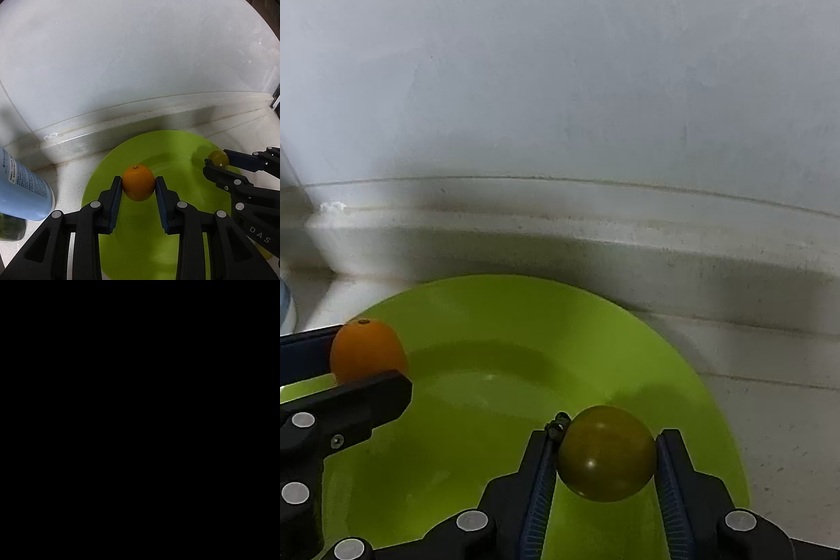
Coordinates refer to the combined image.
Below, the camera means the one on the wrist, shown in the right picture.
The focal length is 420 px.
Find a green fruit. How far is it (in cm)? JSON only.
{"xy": [608, 451], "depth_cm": 10.6}
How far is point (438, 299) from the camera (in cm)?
18.9
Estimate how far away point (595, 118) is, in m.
0.14
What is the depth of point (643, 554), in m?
0.13
